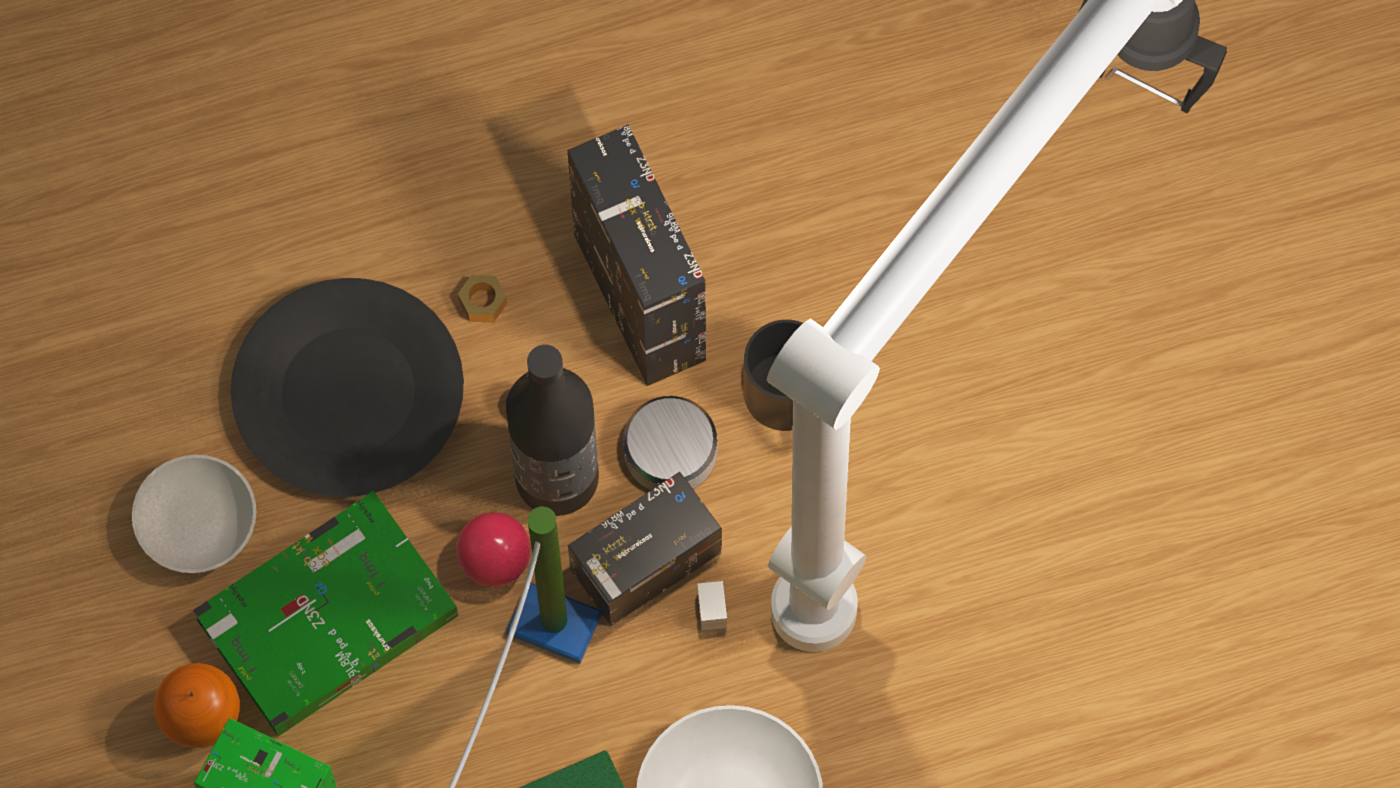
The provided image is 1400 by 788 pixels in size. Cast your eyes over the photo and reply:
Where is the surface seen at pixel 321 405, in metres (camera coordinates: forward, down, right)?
(4.060, 0.010, -0.344)

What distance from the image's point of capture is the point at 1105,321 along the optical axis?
4.089 metres

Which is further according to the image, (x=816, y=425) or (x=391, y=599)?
(x=391, y=599)

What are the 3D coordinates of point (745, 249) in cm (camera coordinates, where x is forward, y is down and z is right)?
(411.4, -13.3, 4.2)

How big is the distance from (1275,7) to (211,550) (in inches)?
43.94

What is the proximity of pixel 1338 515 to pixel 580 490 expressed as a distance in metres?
0.684

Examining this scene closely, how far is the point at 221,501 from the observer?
158.64 inches

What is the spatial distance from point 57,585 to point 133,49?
52.8cm

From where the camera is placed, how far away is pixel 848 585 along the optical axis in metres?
3.866

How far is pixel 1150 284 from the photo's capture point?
13.455 ft

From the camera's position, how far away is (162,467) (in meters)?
4.016

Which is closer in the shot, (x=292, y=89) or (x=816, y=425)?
(x=816, y=425)

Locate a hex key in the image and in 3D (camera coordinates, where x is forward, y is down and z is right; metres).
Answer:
(1142,84), at (3.819, -0.265, 0.378)

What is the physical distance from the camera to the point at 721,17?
13.759 ft

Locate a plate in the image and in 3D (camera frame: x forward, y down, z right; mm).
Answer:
(347, 387), at (4066, -6, -321)

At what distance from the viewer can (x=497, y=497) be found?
4034mm

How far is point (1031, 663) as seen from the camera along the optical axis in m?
3.979

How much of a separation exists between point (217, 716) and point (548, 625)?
0.991 feet
